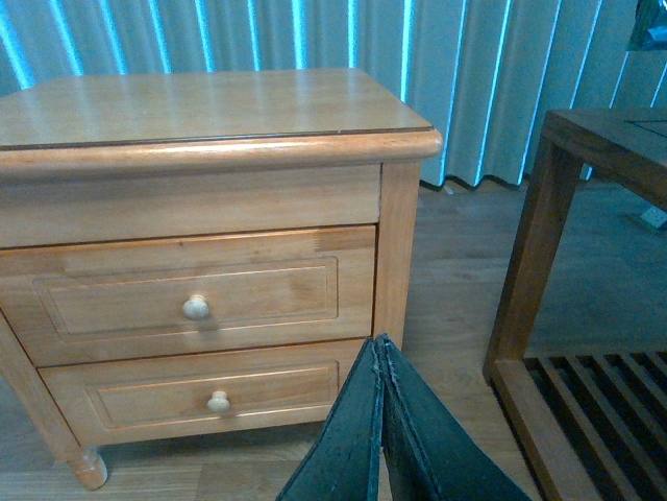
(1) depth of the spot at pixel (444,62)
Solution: 1204 millimeters.
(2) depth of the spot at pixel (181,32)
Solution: 1108 millimeters.
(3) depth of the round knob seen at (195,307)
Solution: 402 millimeters.
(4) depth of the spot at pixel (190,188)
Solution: 359 millimeters.
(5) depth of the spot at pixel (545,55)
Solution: 1171 millimeters.
